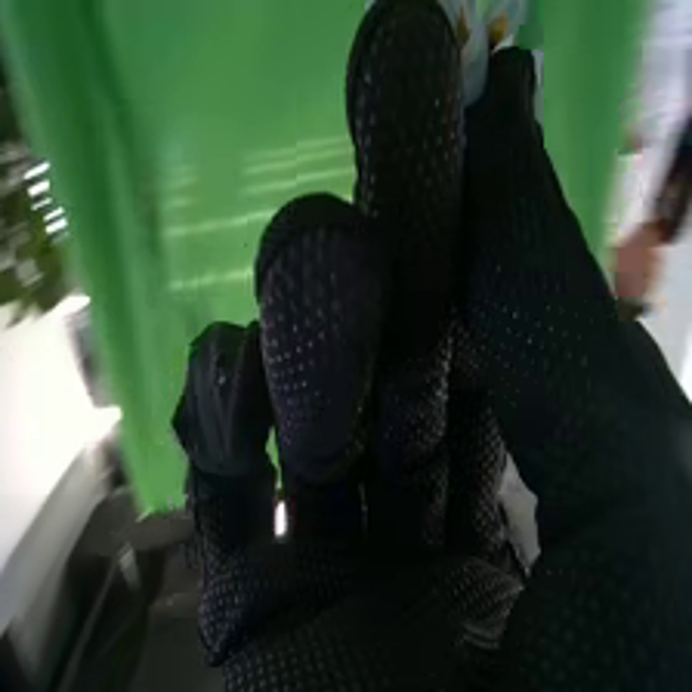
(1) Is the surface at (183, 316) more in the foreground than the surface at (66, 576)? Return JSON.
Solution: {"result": true}
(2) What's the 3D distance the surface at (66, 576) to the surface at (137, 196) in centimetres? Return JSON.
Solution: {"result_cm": 267}
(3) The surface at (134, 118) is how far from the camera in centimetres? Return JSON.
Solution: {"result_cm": 103}
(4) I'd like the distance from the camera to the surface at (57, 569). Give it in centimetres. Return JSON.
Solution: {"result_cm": 271}
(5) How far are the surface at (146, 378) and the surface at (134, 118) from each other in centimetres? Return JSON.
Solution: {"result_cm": 51}
